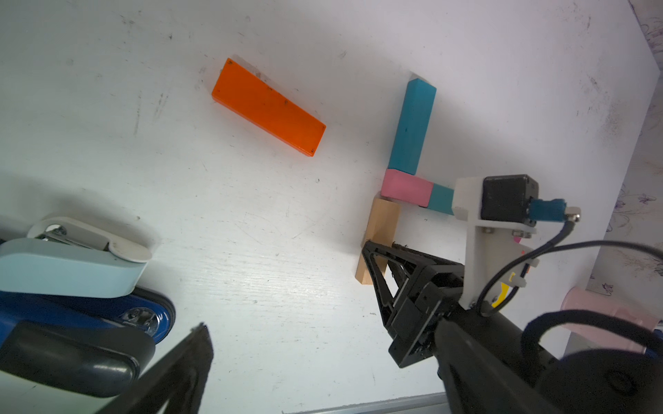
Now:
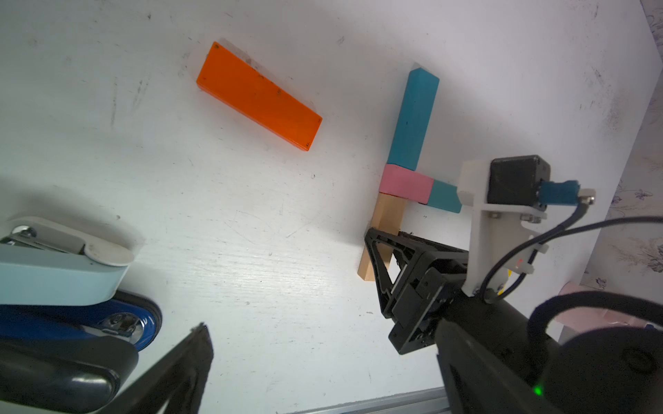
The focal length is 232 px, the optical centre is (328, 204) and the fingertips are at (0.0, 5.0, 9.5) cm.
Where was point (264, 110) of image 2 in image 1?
[273, 119]
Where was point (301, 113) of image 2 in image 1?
[307, 122]
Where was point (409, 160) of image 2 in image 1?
[409, 165]
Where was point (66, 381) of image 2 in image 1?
[92, 366]
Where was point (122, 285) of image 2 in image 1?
[140, 282]
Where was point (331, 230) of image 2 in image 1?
[335, 232]
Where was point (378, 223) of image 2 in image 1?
[373, 235]
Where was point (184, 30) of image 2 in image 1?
[201, 48]
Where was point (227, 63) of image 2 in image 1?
[239, 77]
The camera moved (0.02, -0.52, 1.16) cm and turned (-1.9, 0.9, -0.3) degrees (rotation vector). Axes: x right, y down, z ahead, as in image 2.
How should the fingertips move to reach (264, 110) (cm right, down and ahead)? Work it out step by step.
Match in image 1: (273, 119)
Lens distortion: small
Corrected for the turn = (273, 119) rotated by (1.9, -0.9, 0.3) degrees = (269, 110)
Disparity in x = 269 - 264 = 5 px, too small to triangulate
Estimated depth ≈ 17.4 cm
Right of the camera ≈ -4.7 cm
Down from the camera ≈ -6.6 cm
From the fingertips = (right, down, depth) - fingertips = (-4.7, -6.6, 17.4) - (0.0, 5.0, 9.5) = (-4.7, -11.6, 7.9) cm
Would the fingertips close on that exact spot? no
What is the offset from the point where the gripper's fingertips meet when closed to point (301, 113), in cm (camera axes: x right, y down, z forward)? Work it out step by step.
Match in image 1: (307, 122)
Lens distortion: small
Corrected for the turn = (307, 122) rotated by (1.9, -0.9, 0.3) degrees = (303, 113)
Disparity in x = 303 - 301 = 2 px, too small to triangulate
Estimated depth ≈ 18.6 cm
Right of the camera ≈ -2.1 cm
Down from the camera ≈ -6.8 cm
From the fingertips = (right, down, depth) - fingertips = (-2.1, -6.8, 18.6) - (0.0, 5.0, 9.5) = (-2.1, -11.8, 9.1) cm
Would the fingertips close on that exact spot? no
